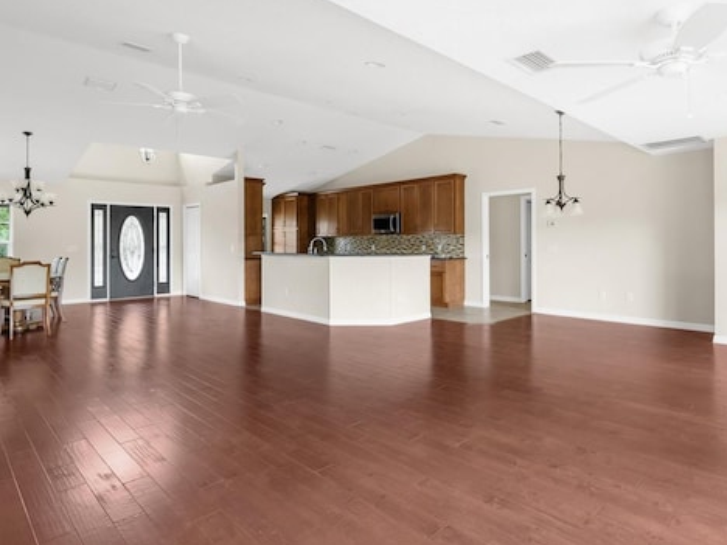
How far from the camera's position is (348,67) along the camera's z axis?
14.5 feet

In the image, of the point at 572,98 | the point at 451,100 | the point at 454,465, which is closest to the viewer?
the point at 454,465

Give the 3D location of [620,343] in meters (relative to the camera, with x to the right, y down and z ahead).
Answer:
(3.00, 0.83, 5.46)

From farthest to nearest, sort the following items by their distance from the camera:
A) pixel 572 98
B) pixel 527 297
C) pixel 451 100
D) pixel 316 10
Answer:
pixel 527 297 > pixel 451 100 > pixel 572 98 > pixel 316 10

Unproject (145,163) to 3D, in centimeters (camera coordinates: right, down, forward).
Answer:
(-471, -237, 1015)

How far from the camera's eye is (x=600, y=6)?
2327 millimetres

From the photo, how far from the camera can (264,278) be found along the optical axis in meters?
8.20

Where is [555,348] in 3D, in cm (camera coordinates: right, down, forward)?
(215, 84, 525)

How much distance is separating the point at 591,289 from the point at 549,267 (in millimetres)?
737

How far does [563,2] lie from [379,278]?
15.9 ft

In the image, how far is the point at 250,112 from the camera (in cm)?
684

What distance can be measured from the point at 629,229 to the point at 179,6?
6.34 meters

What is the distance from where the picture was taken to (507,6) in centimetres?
235

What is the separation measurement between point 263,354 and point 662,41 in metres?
4.33

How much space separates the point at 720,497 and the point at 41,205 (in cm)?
883

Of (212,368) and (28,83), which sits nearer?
(212,368)

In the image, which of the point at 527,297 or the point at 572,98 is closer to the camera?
the point at 572,98

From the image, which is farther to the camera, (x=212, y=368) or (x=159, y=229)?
(x=159, y=229)

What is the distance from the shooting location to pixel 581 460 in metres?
2.60

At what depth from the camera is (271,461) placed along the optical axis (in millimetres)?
2604

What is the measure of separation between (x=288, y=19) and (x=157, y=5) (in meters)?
0.94

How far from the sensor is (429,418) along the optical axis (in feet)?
10.6

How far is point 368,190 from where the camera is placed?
32.4ft
